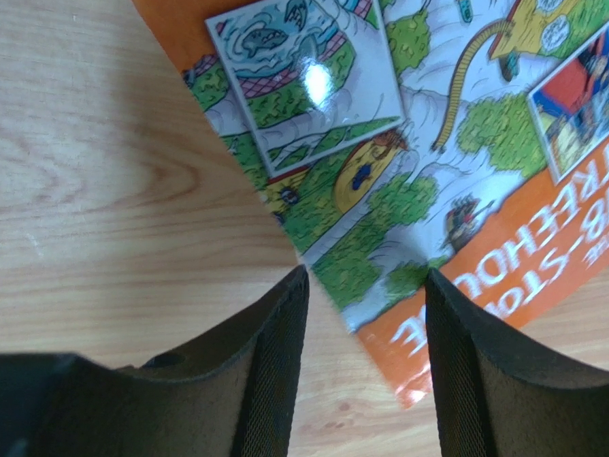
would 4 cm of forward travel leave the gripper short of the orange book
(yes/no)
No
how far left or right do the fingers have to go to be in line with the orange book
Right by 1.3 cm
